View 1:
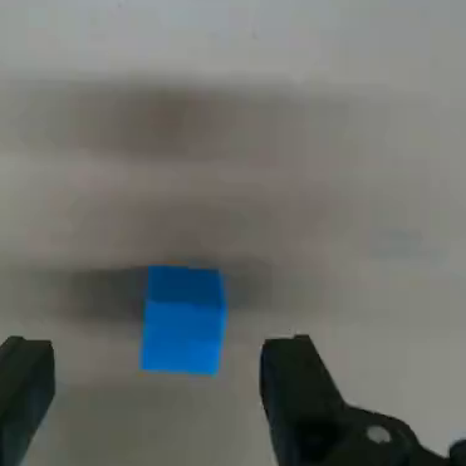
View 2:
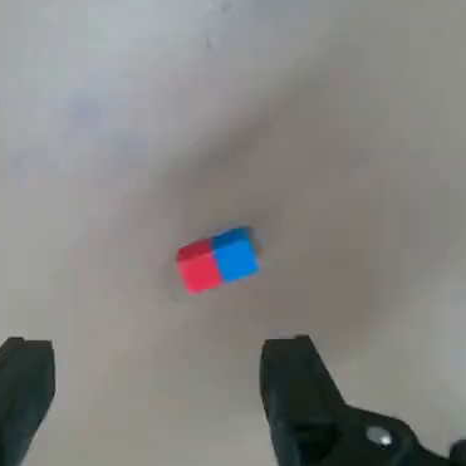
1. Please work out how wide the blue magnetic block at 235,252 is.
Close to 3.6 cm.
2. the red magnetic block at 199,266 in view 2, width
It's about 3.4 cm across.
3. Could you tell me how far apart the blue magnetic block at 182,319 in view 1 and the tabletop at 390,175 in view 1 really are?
Around 11.9 cm, point to point.
